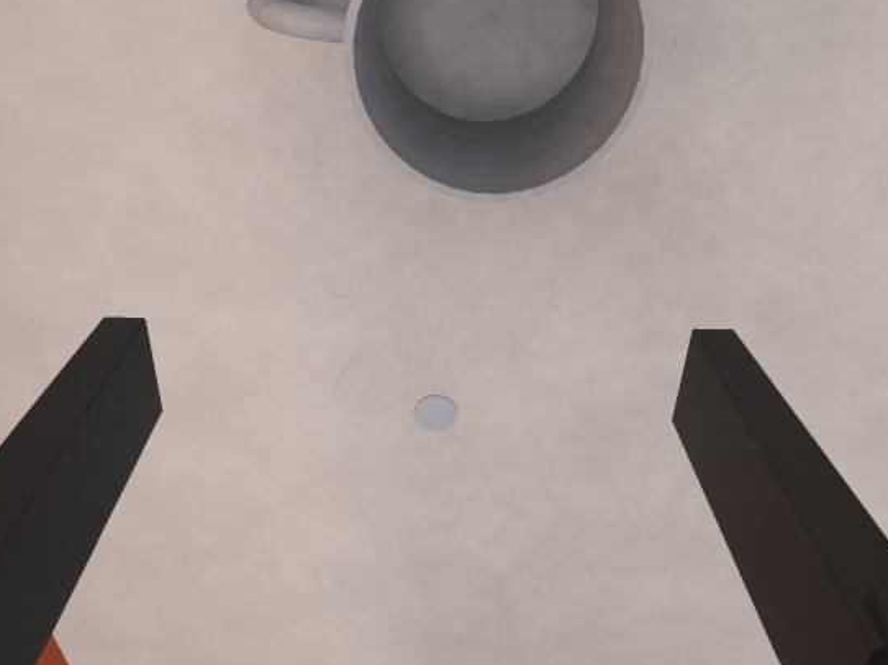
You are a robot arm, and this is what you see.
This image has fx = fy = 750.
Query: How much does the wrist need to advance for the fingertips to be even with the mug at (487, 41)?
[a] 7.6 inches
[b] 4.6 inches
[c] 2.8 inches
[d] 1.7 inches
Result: [a]
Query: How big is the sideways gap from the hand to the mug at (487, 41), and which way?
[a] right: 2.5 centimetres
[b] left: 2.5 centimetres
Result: [a]
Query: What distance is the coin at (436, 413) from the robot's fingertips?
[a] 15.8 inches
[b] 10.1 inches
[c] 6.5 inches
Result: [b]
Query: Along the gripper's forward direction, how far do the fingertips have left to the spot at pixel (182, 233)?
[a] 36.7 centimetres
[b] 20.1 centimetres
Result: [b]
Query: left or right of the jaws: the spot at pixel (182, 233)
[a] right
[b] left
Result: [b]
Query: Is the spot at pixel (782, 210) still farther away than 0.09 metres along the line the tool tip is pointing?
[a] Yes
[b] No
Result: [a]
